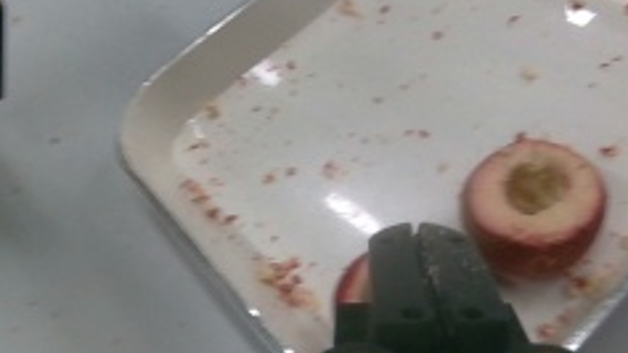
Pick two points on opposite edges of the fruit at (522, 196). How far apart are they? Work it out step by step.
Actual size ~ 3.0 cm
Opposite edges: (484, 159), (582, 256)
Size in pixels = sqrt((582 - 484)**2 + (256 - 159)**2) = 138 px
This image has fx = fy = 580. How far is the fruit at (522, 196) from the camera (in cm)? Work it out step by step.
Distance from the camera = focal length * actual size / size in pixels = 580 * 3.0 / 138 = 12.6 cm
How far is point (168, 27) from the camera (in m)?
0.232
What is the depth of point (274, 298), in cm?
14.6
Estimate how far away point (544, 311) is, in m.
0.125
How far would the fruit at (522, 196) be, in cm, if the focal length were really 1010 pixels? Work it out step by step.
Distance from the camera = focal length * actual size / size in pixels = 1010 * 3.0 / 138 = 22.0 cm
